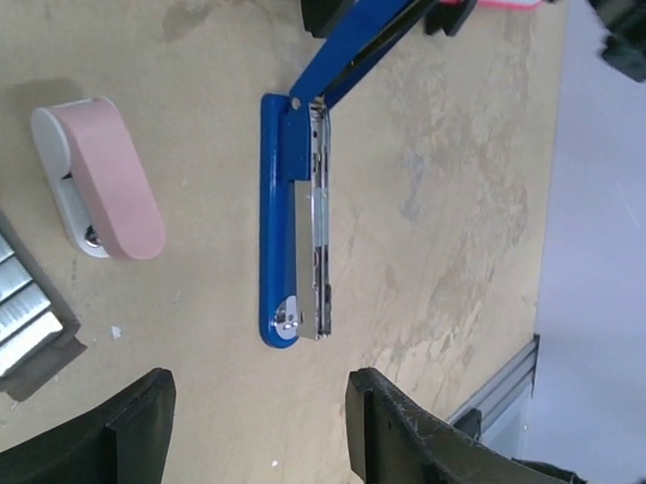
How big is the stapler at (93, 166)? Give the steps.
Actual size ≈ 6.2 cm
Opposite edges: (70, 101), (125, 257)
Size in the image = sqrt((125 - 70)^2 + (257 - 101)^2) = 165 px
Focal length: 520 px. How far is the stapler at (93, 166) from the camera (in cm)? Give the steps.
Depth = focal length * actual size / size in the image = 520 * 6.2 / 165 = 19.5 cm
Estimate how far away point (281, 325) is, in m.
0.32
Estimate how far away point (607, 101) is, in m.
0.60
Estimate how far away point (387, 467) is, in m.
0.10
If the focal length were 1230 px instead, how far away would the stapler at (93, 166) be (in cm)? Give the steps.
Depth = focal length * actual size / size in the image = 1230 * 6.2 / 165 = 46.2 cm
